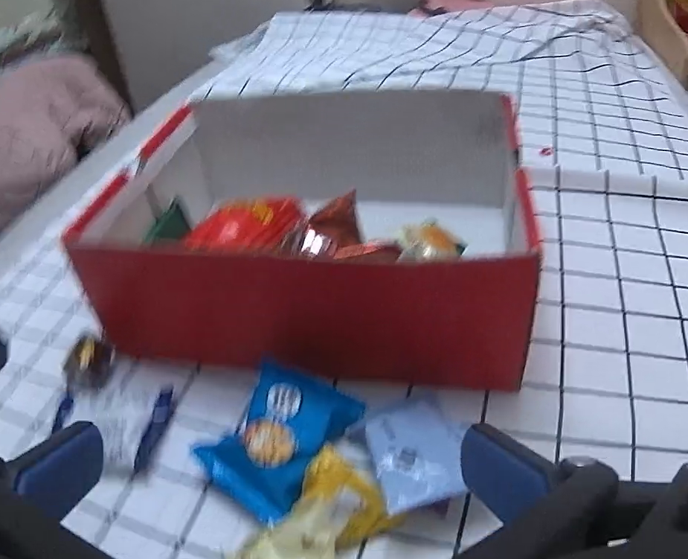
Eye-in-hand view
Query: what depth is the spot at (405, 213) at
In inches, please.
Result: 18.9in.
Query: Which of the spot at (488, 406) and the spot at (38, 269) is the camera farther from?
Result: The spot at (38, 269).
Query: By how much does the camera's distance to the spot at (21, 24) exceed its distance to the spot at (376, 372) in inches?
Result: 118.9in.
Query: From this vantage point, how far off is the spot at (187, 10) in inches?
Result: 46.5in.
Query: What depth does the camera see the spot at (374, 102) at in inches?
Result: 17.1in.
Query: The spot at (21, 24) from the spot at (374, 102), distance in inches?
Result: 165.0in.
